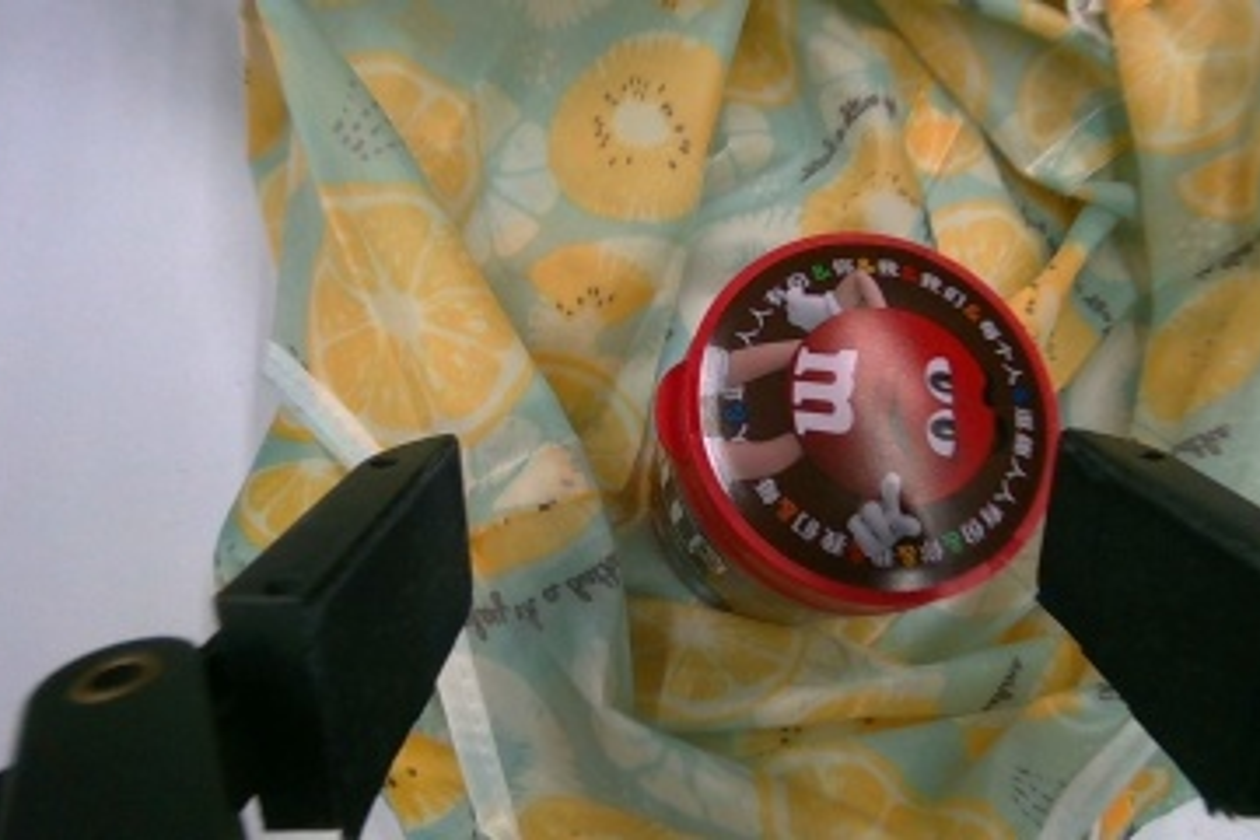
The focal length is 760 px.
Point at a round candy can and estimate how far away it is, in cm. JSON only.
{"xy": [859, 414], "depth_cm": 12.1}
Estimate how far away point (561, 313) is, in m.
0.178
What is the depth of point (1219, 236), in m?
0.191
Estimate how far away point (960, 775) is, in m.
0.144
